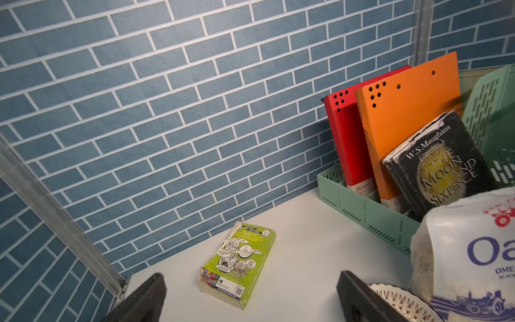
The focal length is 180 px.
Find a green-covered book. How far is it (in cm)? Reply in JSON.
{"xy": [229, 273], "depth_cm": 40.6}
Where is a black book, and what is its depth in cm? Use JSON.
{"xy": [438, 170], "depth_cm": 32.6}
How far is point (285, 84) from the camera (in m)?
0.525
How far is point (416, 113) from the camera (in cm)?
36.2
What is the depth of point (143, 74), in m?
0.419
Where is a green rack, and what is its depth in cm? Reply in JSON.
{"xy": [383, 222], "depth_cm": 38.8}
